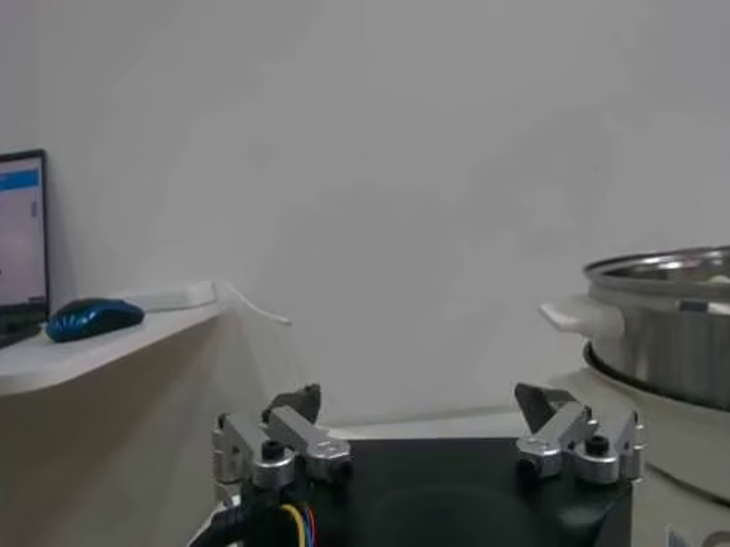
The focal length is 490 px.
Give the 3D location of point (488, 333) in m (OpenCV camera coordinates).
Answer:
(0.173, 0.084, 0.675)

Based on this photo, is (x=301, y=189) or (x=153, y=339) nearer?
(x=153, y=339)

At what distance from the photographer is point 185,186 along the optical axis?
705 millimetres

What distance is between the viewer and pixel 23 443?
2.583ft

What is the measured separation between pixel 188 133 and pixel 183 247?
0.525 feet

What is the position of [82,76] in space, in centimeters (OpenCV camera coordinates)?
(-39.6, -27.6, 70.8)

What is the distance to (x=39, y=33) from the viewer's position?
709mm

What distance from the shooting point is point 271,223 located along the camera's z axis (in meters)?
0.696

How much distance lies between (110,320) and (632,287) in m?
0.487

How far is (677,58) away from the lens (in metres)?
0.602

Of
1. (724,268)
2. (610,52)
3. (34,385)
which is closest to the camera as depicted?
(34,385)

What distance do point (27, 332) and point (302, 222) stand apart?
0.346 meters

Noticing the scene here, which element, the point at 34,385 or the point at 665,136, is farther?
the point at 665,136

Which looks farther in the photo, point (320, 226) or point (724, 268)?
point (320, 226)

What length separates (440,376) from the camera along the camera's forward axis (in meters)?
0.691

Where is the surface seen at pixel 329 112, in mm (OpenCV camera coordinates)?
(-48, -218, 668)

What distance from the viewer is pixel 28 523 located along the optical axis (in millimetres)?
804

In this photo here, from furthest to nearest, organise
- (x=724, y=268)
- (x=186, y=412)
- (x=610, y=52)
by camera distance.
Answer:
(x=186, y=412) → (x=610, y=52) → (x=724, y=268)

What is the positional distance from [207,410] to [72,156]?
0.416 meters

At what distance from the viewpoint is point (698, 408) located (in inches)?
10.48

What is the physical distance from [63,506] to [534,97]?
0.937 m

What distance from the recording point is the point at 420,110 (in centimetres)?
65.2

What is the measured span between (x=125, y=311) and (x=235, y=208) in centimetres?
22.4
